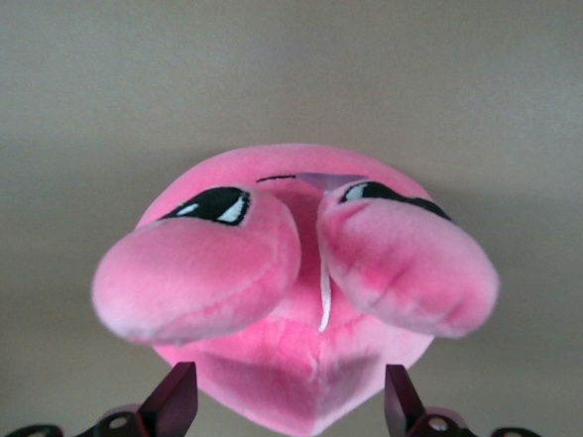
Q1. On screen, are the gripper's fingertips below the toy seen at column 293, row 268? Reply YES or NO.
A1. YES

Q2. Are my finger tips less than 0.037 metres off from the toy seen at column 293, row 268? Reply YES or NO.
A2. NO

